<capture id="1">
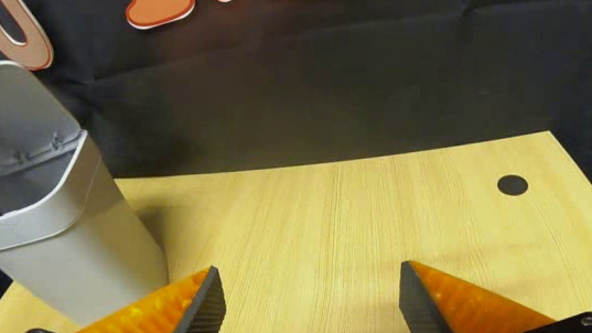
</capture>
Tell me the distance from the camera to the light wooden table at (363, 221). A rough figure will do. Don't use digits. fifty-four centimetres
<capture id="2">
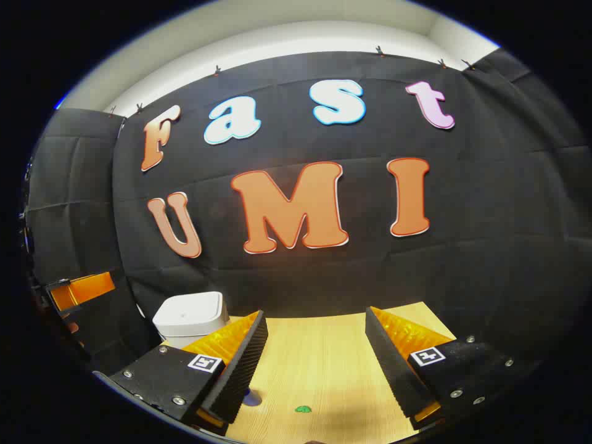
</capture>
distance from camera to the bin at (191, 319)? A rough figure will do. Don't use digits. thirty-nine centimetres
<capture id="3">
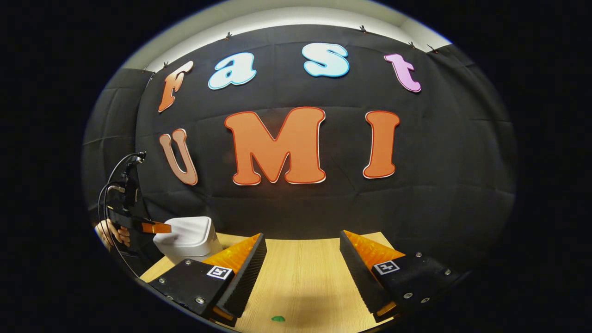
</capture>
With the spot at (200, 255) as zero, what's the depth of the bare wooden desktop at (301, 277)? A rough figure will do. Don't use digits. twelve centimetres
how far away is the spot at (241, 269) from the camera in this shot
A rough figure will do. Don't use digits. eight centimetres
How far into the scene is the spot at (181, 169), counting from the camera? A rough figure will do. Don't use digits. fifty-four centimetres
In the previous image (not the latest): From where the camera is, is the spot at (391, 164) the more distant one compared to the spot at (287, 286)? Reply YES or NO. NO
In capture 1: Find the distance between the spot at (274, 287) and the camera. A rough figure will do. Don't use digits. forty-eight centimetres
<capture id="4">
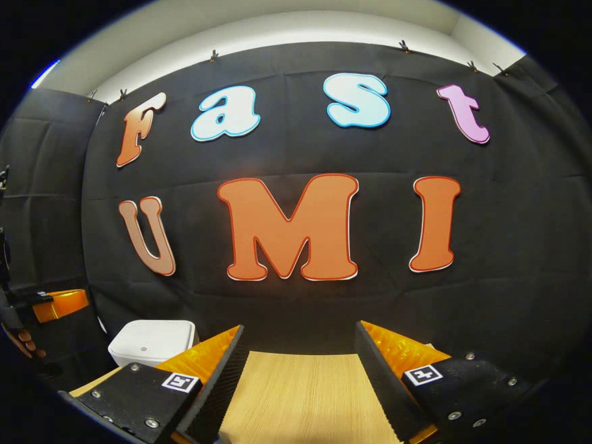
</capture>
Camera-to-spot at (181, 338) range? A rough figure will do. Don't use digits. thirty-seven centimetres
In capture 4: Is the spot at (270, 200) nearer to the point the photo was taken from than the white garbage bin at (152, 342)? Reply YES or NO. NO
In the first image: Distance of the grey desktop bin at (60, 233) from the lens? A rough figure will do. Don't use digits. thirty-three centimetres
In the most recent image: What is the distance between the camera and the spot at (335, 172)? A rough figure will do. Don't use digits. fifty-seven centimetres
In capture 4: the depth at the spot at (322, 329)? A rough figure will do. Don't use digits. fifty-nine centimetres
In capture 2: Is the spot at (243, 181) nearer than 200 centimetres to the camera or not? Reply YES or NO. YES
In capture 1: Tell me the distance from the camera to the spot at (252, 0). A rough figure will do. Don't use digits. forty-three centimetres
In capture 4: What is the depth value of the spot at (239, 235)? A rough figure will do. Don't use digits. fifty-eight centimetres
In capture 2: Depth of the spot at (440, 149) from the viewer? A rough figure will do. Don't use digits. sixty centimetres
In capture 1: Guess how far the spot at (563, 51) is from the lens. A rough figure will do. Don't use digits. forty-four centimetres
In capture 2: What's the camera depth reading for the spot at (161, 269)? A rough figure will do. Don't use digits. sixty-nine centimetres
